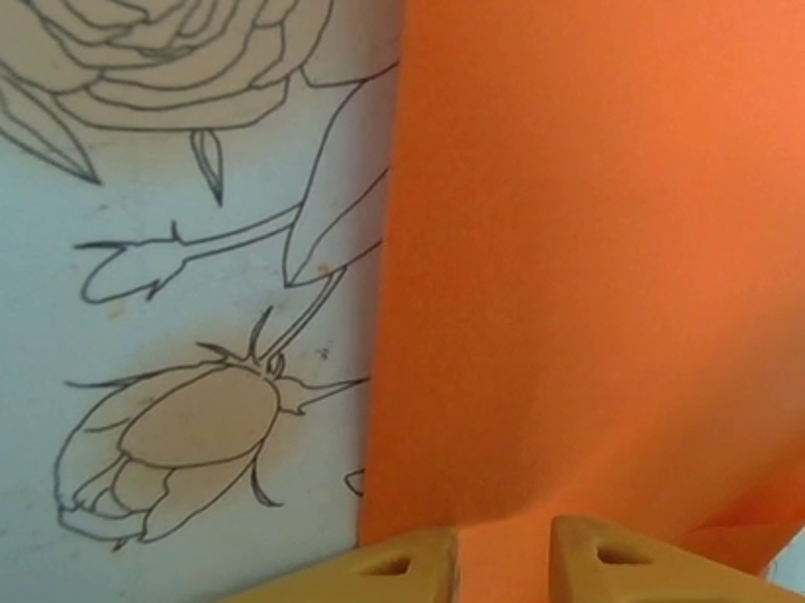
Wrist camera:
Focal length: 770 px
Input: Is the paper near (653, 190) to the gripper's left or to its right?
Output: Right, I think.
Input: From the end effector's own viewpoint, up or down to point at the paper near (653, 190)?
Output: The answer is up.
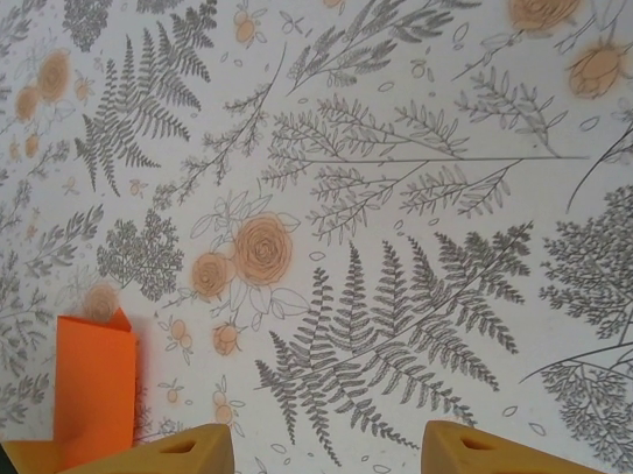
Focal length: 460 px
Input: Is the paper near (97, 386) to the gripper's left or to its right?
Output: Left, I think.
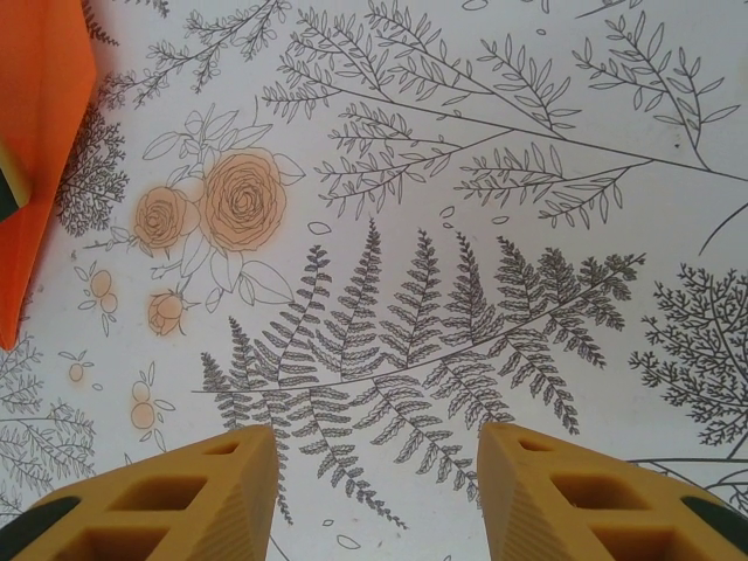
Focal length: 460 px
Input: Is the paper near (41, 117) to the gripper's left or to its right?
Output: Left, I think.
